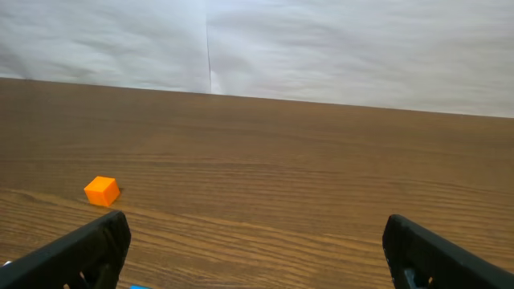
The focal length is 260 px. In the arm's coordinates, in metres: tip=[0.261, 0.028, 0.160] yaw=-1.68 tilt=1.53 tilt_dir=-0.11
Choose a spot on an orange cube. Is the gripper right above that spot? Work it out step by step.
Orange cube: pixel (102, 191)
Spot straight below the gripper: below the picture
Offset right in the picture ≈ -0.194 m
Offset up in the picture ≈ 0.182 m
Picture right, in the arm's axes = (cos(yaw), sin(yaw)) = (cos(-1.68), sin(-1.68)) = (-0.109, -0.994)
Picture up, in the arm's axes = (-sin(yaw), cos(yaw)) = (0.994, -0.109)
Move = offset right × picture right + offset up × picture up = -0.194 × (-0.109, -0.994) + 0.182 × (0.994, -0.109) = (0.202, 0.173) m
Target = tip + move = (0.261, 0.028) + (0.202, 0.173) = (0.463, 0.201) m
Length of the move = √(0.202² + 0.173²) = 0.266 m
Lined up (within 0.02 m)? 0.266 ≥ 0.02, so no
